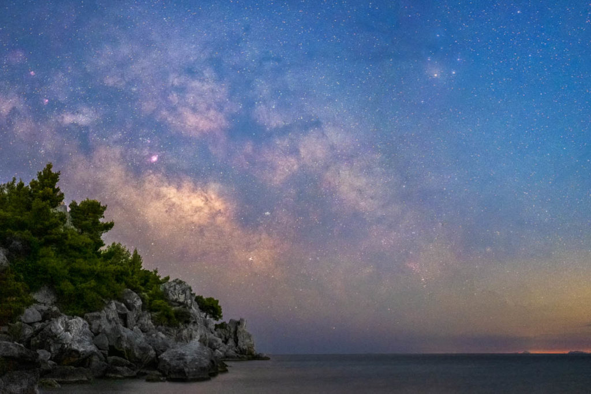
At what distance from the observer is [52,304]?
49938 millimetres

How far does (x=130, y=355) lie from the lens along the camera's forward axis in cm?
4650

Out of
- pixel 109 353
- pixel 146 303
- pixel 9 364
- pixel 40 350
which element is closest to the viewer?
pixel 9 364

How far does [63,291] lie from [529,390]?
54.8 meters

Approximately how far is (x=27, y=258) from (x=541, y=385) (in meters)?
64.9

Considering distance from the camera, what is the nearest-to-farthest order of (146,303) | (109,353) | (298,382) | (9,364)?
(9,364)
(109,353)
(298,382)
(146,303)

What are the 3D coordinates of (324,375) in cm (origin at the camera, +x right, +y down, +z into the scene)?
(451, 2767, 6838)

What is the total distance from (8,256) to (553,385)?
226 feet

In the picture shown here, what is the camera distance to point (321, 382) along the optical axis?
179ft

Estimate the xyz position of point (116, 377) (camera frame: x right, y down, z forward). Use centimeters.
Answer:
(-1682, 1696, 4150)

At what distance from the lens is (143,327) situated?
6488 cm

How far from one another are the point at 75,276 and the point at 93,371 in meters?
16.3

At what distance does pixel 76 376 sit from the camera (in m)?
36.5

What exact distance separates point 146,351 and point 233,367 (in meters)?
32.5

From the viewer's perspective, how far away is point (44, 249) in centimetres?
4953

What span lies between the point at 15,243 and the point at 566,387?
224 feet

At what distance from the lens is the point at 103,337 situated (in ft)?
148

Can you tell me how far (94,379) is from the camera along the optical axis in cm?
3925

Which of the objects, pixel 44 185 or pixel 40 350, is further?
pixel 44 185

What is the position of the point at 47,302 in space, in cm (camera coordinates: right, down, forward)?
(-2775, 1180, 4938)

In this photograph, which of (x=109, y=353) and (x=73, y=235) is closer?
(x=109, y=353)

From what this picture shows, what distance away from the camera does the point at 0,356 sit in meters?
23.2

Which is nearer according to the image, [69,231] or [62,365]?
[62,365]
